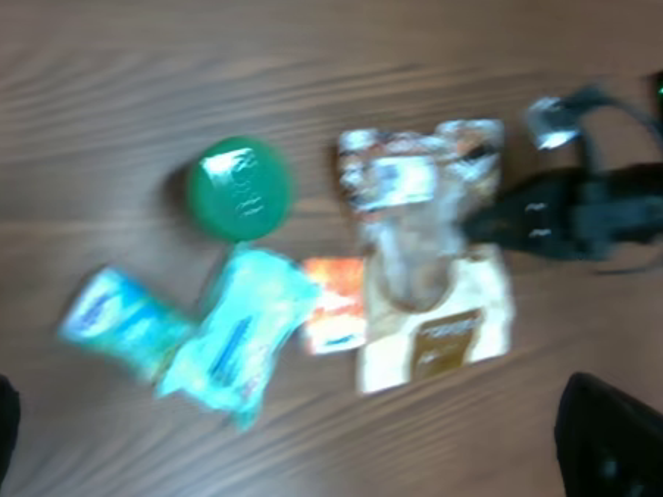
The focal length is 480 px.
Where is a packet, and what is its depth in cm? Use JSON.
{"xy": [260, 299], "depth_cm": 35.5}
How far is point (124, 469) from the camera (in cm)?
34.8
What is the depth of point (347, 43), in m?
0.417
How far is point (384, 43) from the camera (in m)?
0.429
